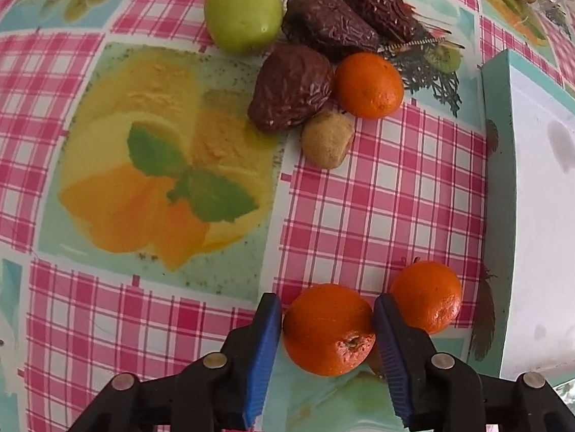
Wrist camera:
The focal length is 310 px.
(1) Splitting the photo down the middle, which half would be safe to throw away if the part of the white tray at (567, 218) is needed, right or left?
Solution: Left
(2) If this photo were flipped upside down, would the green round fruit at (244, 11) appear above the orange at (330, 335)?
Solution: No
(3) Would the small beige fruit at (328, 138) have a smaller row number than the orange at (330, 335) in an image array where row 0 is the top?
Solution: Yes
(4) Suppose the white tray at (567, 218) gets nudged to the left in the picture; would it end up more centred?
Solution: Yes
